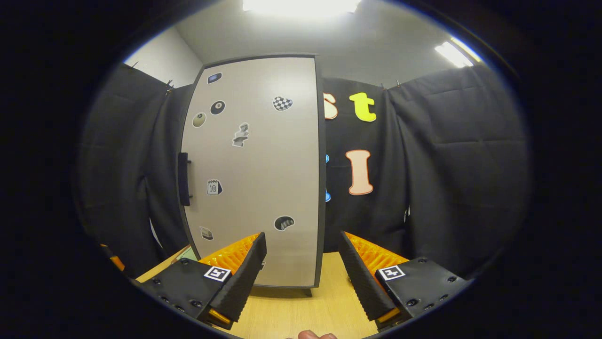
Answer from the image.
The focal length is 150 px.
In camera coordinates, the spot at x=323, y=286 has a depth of 46.5 centimetres.
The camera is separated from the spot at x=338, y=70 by 94.5 centimetres.
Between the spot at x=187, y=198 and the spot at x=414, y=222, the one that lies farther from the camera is the spot at x=414, y=222.
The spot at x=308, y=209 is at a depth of 33.2 centimetres.
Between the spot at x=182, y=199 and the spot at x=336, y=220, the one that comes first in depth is the spot at x=182, y=199.
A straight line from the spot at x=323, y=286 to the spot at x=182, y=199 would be 63.7 centimetres long.
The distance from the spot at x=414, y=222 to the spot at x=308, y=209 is 71.8 centimetres.
